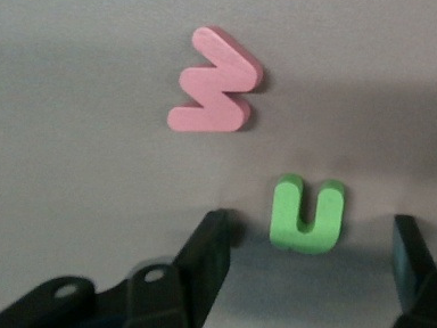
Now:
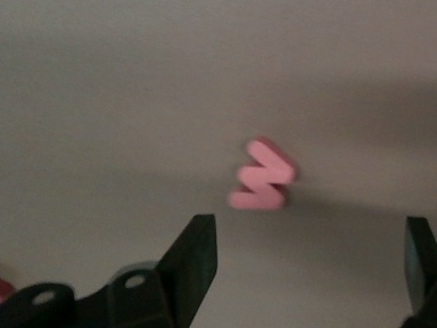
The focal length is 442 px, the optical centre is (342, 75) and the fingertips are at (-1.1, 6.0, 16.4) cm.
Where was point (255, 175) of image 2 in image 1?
[204, 79]
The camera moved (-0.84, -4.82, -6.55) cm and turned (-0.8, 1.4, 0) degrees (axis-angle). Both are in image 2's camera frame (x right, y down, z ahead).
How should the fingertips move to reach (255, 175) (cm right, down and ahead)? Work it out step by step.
Match in image 1: (204, 79)
Lens distortion: small
With the camera's turn undone = (204, 79) rotated by (0.8, -1.4, 0) degrees = (192, 73)
Parallax in y = 73 - 175 = -102 px
Pixels from centre = 73 - 75 = -2 px
Depth = (focal length * move down - pixels from centre * move ahead) / parallax = (442 * (-4.82) - (-2) * (-6.55)) / (-102) = (-2130.44 - 13.1) / (-102) = -2143.54 / (-102) = 21.0 cm
Right of the camera = (x - centre x) * depth / focal length = (255 - 342) * 21.0 / 442 = -4.1 cm
Down from the camera = (y - centre y) * depth / focal length = (175 - 75) * 21.0 / 442 = 4.8 cm
Offset = (right, down, depth) - fingertips = (-4.1, 4.8, 21.0) - (-1.1, 6.0, 16.4) = (-3.0, -1.2, 4.6) cm
If I closed now, would that point be between the fingertips? no
